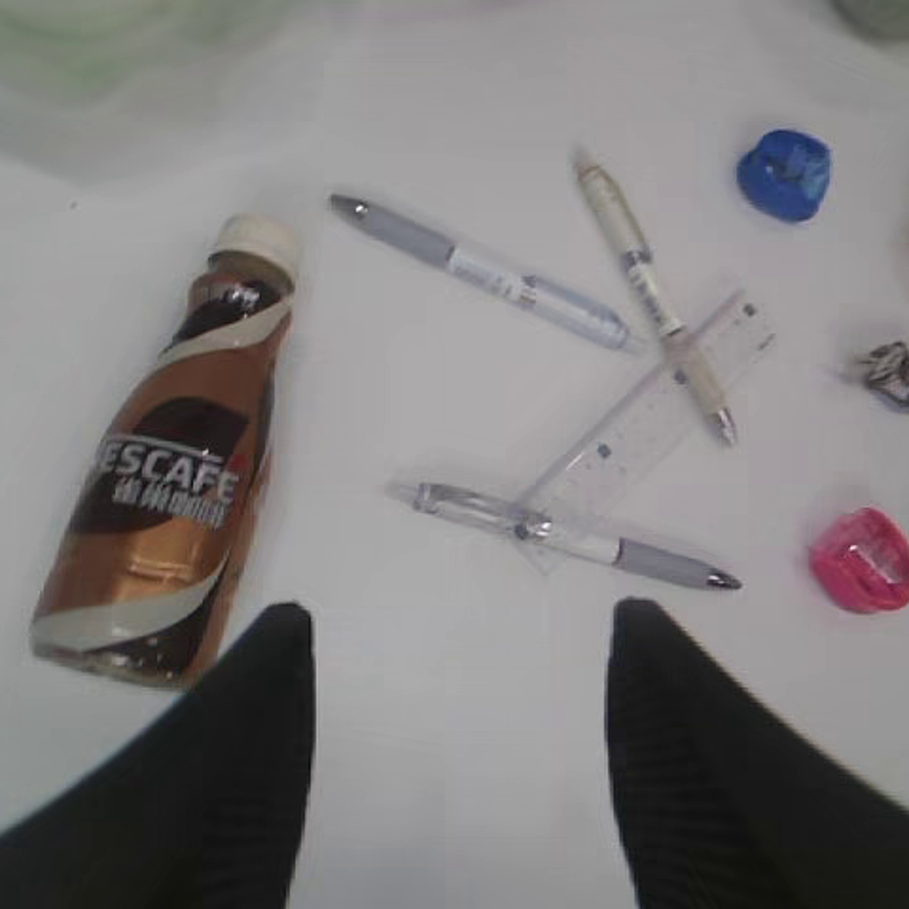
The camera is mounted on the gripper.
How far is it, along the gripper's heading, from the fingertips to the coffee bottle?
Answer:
16.1 cm.
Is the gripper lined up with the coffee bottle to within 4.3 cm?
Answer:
No.
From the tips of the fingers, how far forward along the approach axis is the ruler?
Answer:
26.3 cm.
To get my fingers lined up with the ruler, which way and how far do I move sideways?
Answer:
Right: 8.2 cm.
